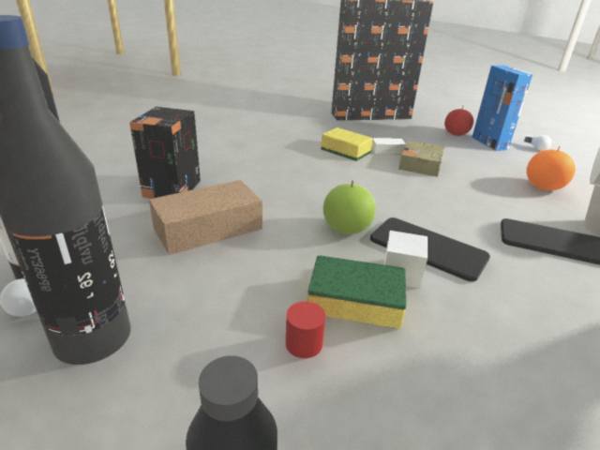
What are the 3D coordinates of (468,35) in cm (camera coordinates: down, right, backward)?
(-103.4, 91.6, -235.1)

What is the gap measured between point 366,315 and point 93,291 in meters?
0.275

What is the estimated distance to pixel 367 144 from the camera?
0.866 meters

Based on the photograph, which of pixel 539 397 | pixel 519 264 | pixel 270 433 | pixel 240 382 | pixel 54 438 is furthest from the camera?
pixel 519 264

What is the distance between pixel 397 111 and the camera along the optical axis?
1075 mm

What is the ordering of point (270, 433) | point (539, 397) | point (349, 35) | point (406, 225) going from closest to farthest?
point (270, 433), point (539, 397), point (406, 225), point (349, 35)

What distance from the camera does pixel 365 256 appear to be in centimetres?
58.9

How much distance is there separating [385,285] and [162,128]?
0.387 m

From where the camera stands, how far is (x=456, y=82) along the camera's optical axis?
143.5 cm

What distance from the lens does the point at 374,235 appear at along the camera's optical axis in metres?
0.619

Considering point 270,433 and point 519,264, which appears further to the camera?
point 519,264

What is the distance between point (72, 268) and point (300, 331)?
0.689ft

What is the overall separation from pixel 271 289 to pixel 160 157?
281mm

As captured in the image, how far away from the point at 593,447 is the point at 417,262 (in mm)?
236

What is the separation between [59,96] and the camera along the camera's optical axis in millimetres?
1126

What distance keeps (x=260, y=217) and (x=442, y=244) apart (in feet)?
0.855

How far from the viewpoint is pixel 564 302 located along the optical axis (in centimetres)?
52.8

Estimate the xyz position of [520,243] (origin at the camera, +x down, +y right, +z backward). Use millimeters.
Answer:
(26, 317, -620)

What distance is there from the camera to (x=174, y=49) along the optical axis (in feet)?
4.287

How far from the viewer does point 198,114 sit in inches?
41.34

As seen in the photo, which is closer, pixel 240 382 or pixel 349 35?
pixel 240 382

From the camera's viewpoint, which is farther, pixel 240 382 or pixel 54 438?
pixel 54 438

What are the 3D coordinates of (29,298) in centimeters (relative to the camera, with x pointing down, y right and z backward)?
(7.7, -28.3, -45.2)
